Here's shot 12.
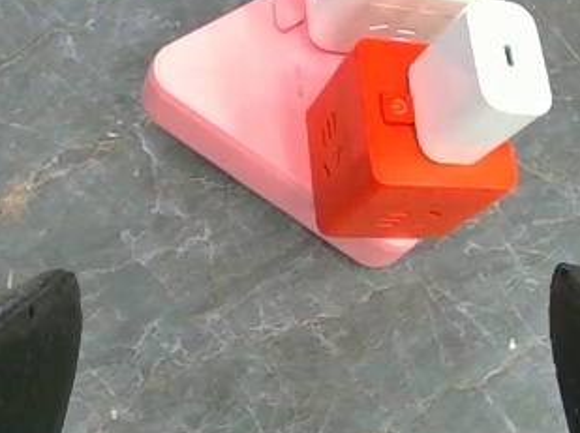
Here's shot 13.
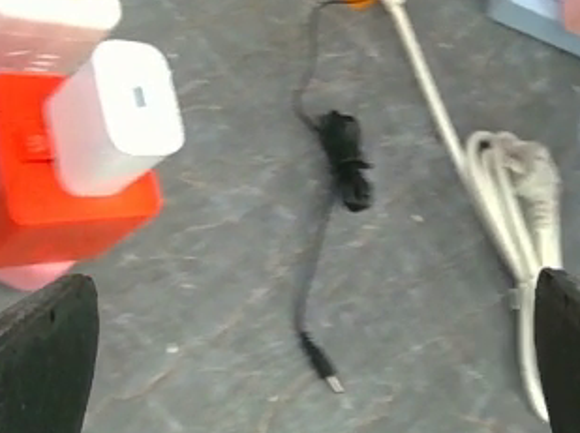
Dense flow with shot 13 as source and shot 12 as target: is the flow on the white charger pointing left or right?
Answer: right
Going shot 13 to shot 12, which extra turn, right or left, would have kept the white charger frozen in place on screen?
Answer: right
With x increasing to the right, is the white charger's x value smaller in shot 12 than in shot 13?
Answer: no
